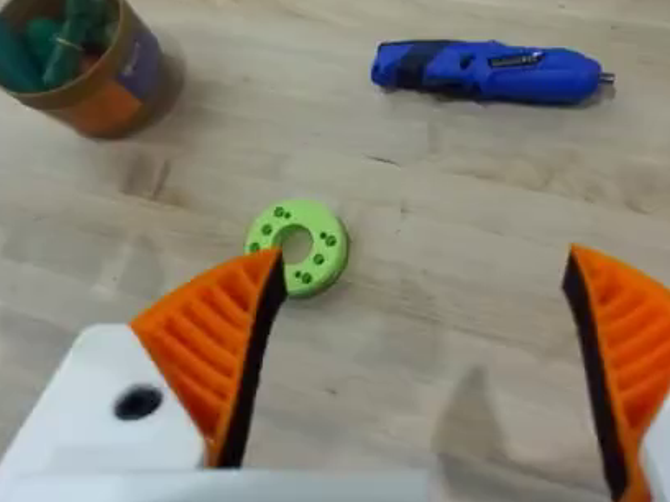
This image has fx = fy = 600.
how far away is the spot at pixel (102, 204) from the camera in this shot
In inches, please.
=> The camera is 24.9 in from the spot at pixel (102, 204).
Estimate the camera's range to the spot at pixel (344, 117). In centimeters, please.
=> Roughly 58.8 cm from the viewpoint.
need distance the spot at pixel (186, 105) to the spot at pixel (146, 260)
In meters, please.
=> Straight line: 0.167 m.
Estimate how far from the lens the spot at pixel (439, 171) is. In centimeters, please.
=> Around 54.3 cm.
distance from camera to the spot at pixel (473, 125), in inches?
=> 21.5 in.
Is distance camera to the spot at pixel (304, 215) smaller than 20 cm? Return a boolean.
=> False
